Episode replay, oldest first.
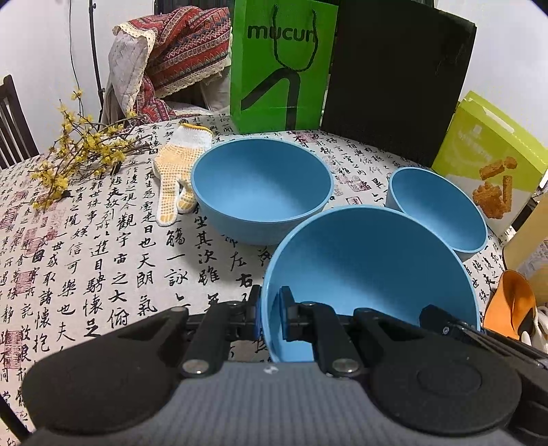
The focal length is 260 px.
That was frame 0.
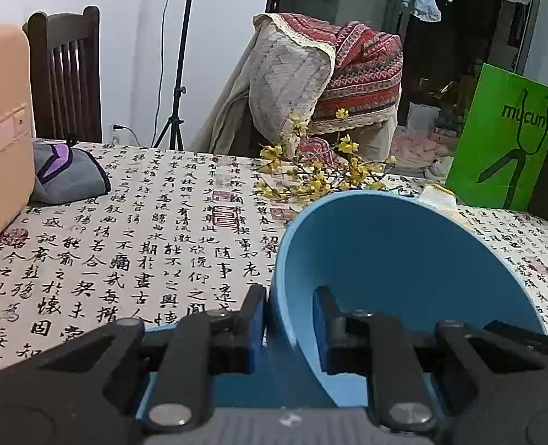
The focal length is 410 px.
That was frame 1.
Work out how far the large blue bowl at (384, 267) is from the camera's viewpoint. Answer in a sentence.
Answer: From the viewpoint of this photo, the large blue bowl at (384, 267) is 22.3 centimeters away.
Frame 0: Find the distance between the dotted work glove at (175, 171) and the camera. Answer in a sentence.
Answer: The camera is separated from the dotted work glove at (175, 171) by 34.7 centimeters.
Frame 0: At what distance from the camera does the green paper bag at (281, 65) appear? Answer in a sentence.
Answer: The distance between the lens and the green paper bag at (281, 65) is 39.4 centimeters.
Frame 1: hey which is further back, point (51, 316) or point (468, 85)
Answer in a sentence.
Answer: From the camera's viewpoint, the farther of point (51, 316) and point (468, 85) is point (468, 85).
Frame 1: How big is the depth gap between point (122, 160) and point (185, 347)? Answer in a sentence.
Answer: Point (122, 160) is more remote from the camera than point (185, 347) by 59.4 centimeters.
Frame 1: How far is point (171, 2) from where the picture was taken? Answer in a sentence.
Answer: In camera coordinates, point (171, 2) has a depth of 156.6 centimeters.
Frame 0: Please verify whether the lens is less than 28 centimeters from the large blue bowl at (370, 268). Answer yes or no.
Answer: yes
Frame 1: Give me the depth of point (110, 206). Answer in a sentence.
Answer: Seen from the camera, point (110, 206) lies at a depth of 53.9 centimeters.
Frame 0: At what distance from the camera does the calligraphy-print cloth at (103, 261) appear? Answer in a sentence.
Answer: The distance from the camera to the calligraphy-print cloth at (103, 261) is 25.6 centimeters.
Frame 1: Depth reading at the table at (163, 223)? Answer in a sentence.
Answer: Along the camera's viewing axis, the table at (163, 223) is 53.0 centimeters out.
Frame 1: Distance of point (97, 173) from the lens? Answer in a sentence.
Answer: Relative to the camera, point (97, 173) sits at a depth of 58.0 centimeters.
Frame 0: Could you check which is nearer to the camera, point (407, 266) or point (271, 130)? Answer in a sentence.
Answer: Of point (407, 266) and point (271, 130), the camera is closer to point (407, 266).
